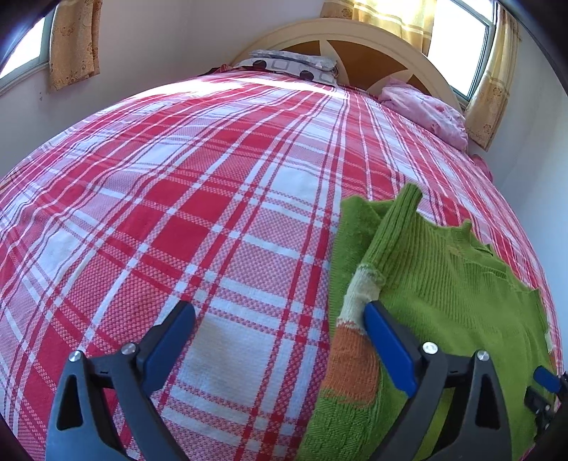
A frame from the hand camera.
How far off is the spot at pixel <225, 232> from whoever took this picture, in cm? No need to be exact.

15

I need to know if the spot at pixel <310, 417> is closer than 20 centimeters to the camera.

Yes.

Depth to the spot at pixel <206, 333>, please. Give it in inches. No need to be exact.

4

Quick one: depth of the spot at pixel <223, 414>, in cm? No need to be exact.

8

